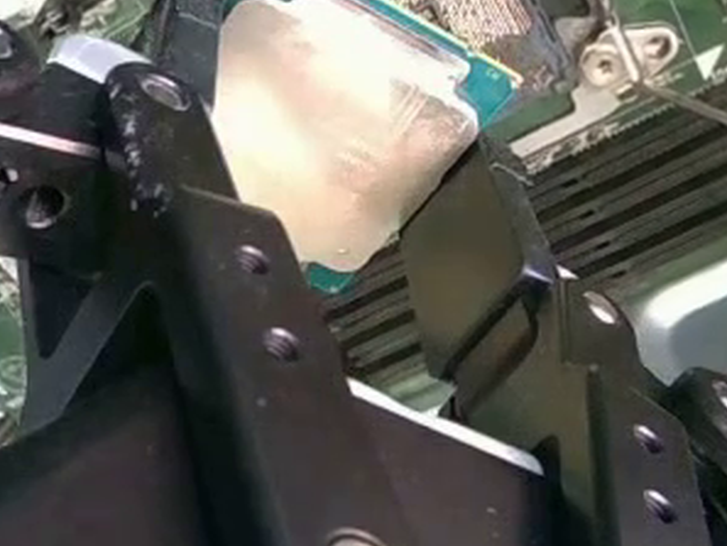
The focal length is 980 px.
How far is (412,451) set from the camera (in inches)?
3.43

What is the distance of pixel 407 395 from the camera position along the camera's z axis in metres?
0.27

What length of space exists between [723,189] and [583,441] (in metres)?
0.16

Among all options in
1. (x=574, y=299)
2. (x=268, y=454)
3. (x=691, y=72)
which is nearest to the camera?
(x=268, y=454)

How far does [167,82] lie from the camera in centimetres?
11.1

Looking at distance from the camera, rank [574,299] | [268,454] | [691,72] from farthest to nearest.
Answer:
[691,72]
[574,299]
[268,454]

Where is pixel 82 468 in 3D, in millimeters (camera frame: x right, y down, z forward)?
(-19, 13, 67)

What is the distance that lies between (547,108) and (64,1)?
0.354 feet

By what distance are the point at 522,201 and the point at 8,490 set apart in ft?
0.30

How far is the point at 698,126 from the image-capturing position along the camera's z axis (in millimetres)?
224

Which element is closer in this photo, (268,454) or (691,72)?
(268,454)

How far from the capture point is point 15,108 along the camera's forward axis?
98mm

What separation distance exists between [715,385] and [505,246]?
30mm

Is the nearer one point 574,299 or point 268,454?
point 268,454

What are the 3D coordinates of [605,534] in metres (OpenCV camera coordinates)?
(0.019, 0.021, 0.083)

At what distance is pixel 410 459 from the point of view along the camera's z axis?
0.283ft

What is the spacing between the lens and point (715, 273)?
250mm

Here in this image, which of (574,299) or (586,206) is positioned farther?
(586,206)

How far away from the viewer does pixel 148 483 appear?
2.74 inches

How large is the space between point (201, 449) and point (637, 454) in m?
0.04

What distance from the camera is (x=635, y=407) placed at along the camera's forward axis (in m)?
0.10

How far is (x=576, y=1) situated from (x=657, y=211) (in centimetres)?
5.9

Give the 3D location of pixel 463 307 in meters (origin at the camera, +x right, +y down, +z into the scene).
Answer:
(0.013, 0.004, 0.134)
